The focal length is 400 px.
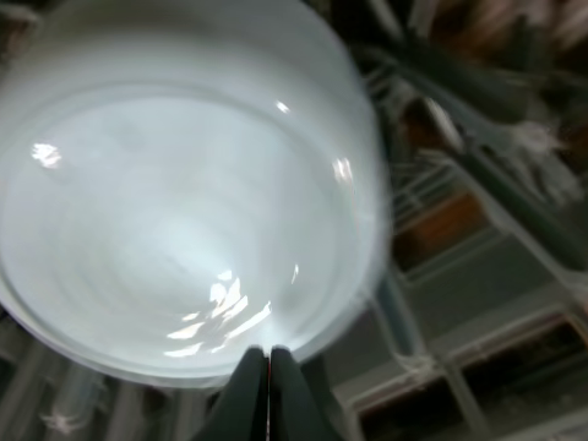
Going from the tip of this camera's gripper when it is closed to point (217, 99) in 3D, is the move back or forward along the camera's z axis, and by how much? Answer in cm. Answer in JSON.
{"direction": "back", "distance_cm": 2.2}

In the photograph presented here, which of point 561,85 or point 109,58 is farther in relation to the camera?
point 561,85

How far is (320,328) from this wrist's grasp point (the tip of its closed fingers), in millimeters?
19

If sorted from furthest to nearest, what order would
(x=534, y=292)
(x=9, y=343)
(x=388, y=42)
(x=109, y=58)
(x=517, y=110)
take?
(x=9, y=343) → (x=534, y=292) → (x=388, y=42) → (x=517, y=110) → (x=109, y=58)

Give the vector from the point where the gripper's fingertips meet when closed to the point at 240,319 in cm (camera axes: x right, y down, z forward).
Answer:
(-0.7, -0.9, 0.7)

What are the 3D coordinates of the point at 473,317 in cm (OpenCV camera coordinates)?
(7.8, 4.3, 17.9)

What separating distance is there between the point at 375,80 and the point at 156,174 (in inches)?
4.18

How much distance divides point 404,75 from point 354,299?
8.1 centimetres

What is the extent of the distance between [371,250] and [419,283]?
11.6 centimetres

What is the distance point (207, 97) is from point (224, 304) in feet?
0.17

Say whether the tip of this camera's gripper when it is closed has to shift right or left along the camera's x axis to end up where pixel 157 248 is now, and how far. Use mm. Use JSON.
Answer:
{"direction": "left", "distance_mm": 24}

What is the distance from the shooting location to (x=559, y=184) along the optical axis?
6.57 inches

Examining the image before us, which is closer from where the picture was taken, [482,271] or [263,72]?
[263,72]

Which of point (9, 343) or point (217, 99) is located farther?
point (9, 343)

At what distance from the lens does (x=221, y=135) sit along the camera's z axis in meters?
0.08

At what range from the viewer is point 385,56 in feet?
0.48

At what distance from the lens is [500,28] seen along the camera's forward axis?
0.15 metres

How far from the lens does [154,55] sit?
6.9 cm

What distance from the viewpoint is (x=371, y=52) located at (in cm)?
14.9

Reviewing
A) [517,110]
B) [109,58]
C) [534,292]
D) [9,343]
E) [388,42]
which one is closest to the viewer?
[109,58]

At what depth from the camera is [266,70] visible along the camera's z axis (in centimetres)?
7.5

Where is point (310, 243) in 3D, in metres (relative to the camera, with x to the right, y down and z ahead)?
(0.004, 0.005, 0.092)

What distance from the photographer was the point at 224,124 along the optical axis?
0.07 metres

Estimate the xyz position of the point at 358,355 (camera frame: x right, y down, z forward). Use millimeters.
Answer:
(32, 68, 203)

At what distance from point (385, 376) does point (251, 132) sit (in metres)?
0.15

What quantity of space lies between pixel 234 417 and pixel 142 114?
0.06m

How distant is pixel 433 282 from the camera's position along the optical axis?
19.9 centimetres
